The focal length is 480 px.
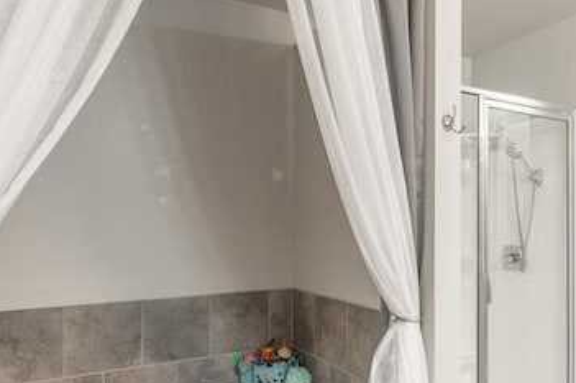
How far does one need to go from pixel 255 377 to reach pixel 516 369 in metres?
1.37

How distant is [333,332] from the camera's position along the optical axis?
6.85ft

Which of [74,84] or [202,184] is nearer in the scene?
[74,84]

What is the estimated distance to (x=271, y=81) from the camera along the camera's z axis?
264 cm

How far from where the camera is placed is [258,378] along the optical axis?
2317 millimetres

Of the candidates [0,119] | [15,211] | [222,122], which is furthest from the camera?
[222,122]

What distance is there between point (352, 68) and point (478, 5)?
5.57 ft

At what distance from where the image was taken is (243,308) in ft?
8.14

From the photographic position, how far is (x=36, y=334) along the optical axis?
2.13 m

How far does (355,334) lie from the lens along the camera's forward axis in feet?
6.24

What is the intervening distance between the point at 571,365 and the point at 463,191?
4.03ft

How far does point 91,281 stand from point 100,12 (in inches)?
58.2

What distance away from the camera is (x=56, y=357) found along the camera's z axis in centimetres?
215

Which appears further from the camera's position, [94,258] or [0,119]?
[94,258]

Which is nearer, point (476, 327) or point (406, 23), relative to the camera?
point (406, 23)

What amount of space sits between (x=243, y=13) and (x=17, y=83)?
1801 mm

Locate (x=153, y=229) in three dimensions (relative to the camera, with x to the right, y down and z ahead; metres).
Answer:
(-0.62, 0.19, 2.37)

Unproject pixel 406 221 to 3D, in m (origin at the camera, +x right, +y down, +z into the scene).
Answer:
(0.37, 0.09, 1.46)

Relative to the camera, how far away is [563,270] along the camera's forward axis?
2.49m

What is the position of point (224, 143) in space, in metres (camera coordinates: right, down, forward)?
(-0.31, -0.24, 2.52)

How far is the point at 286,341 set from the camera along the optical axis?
8.23ft

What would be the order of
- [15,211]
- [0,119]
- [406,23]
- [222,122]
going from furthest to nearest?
[222,122]
[15,211]
[406,23]
[0,119]

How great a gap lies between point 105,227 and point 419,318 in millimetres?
1490
